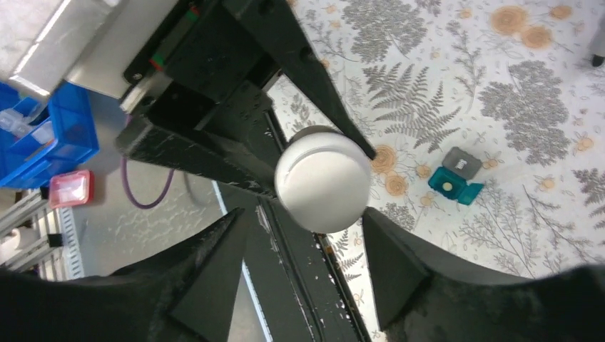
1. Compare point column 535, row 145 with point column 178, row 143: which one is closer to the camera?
Point column 178, row 143 is nearer.
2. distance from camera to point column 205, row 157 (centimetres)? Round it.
I'd estimate 16 centimeters.
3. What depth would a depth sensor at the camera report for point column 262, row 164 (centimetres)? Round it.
It's roughly 21 centimeters from the lens.
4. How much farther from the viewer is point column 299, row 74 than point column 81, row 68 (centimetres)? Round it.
by 4 centimeters
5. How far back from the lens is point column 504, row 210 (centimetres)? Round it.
Estimated at 36 centimeters.
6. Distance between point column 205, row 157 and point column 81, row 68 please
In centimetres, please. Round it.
roughly 6 centimeters
